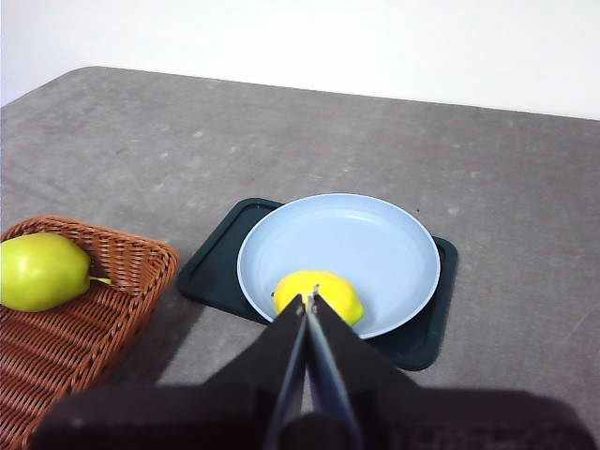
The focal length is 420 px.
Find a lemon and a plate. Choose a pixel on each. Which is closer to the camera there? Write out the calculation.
Lemon: pixel (338, 295), depth ≈ 34.8 cm
Plate: pixel (346, 239), depth ≈ 46.2 cm
Comparison: 34.8 < 46.2
Answer: lemon
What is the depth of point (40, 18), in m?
0.89
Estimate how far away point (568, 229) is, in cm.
47.0
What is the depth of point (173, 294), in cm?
43.6
